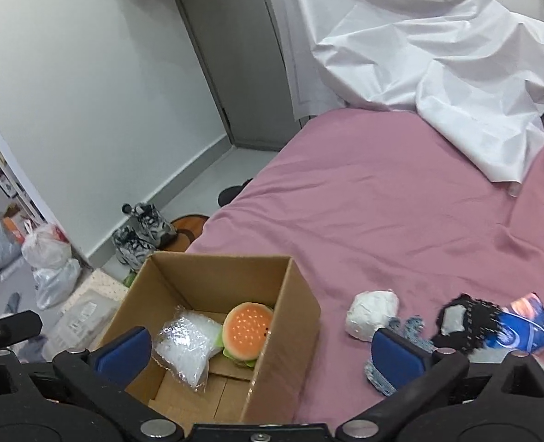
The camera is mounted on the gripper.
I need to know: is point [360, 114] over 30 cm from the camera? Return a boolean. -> True
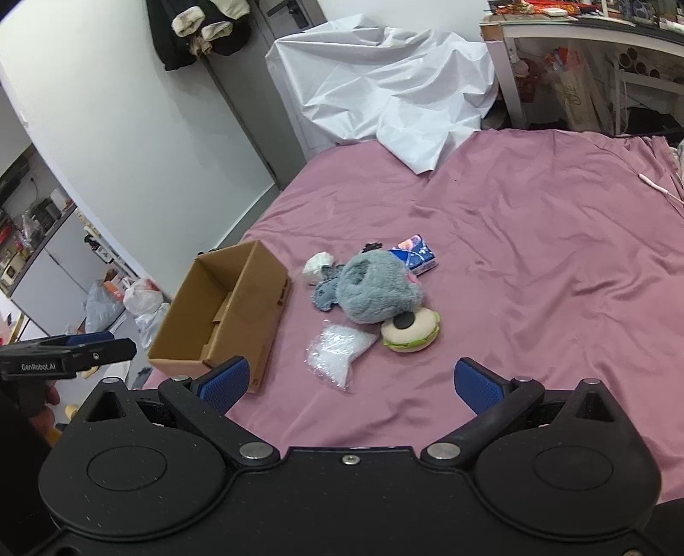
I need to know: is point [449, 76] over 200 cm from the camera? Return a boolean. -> False
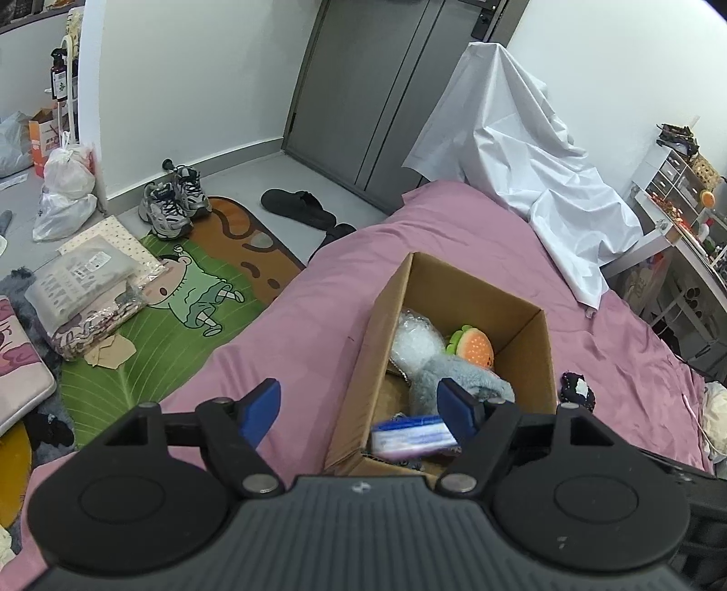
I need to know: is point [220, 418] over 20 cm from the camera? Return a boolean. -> False
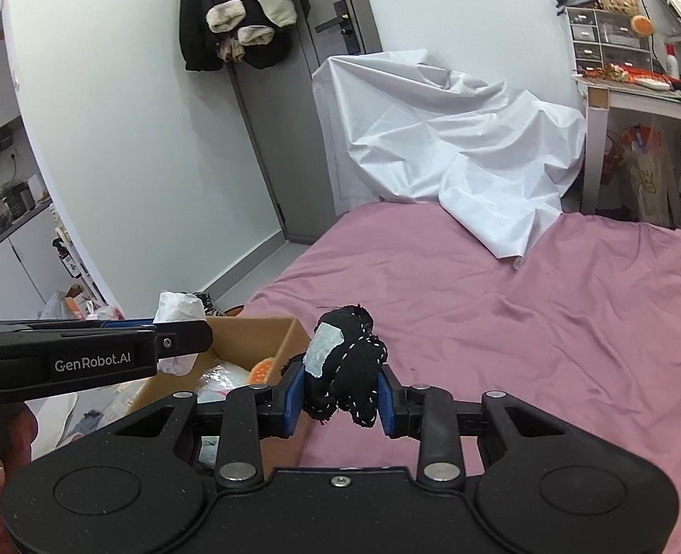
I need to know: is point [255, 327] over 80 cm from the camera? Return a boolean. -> False
